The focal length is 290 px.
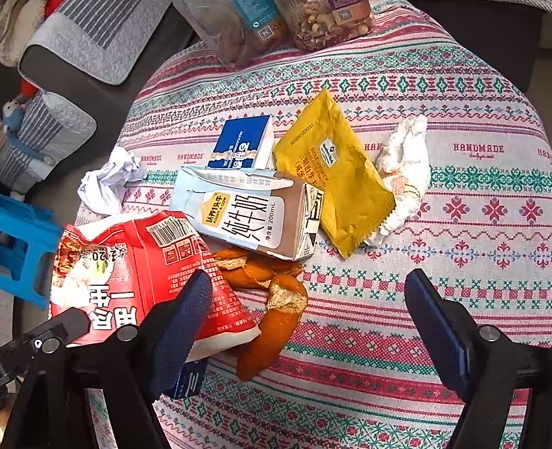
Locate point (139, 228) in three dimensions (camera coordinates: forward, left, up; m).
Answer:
(0.165, 0.083, -0.004)

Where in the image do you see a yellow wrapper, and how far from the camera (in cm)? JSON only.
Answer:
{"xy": [333, 168], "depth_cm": 19.7}

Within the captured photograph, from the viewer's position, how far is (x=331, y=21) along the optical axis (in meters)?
0.246

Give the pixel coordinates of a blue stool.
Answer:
(8,240)

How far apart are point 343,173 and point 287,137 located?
0.235 ft

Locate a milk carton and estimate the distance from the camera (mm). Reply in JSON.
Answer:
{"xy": [252, 216], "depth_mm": 191}

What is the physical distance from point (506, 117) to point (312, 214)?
0.173 metres

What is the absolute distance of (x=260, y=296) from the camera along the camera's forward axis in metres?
0.222

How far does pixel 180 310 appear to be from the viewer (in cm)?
9.5

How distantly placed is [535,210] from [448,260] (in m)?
0.073

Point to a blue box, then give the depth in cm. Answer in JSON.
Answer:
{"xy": [243, 144], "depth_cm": 25.6}

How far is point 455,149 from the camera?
18.1cm

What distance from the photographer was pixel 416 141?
0.169 meters

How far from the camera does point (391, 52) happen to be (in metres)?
0.229

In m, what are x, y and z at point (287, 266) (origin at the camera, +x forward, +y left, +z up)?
(0.208, -0.008, -0.030)

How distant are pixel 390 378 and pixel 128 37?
38.42 inches

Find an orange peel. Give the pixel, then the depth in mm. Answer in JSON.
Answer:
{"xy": [271, 297], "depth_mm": 205}

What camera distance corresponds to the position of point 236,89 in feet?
1.024

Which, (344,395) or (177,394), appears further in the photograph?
(177,394)

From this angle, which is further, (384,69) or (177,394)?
(384,69)

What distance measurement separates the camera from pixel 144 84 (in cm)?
76.7
